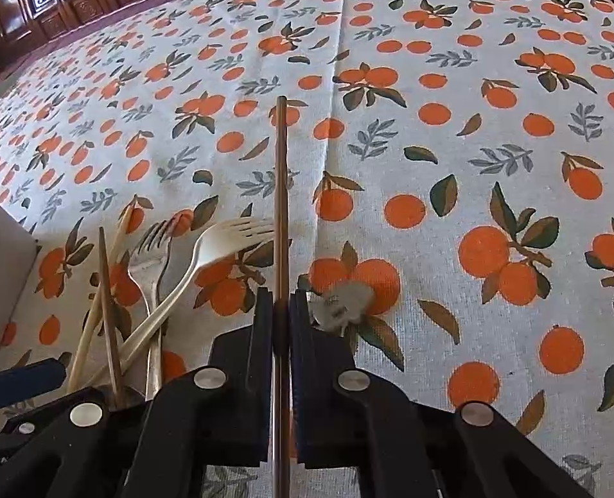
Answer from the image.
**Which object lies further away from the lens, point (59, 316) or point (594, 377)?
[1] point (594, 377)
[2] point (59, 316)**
2

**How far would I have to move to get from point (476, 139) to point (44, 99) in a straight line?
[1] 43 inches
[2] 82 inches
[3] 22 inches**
3

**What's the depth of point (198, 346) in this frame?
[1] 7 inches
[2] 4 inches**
1

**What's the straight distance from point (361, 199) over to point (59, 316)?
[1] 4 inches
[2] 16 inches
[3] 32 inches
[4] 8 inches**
4

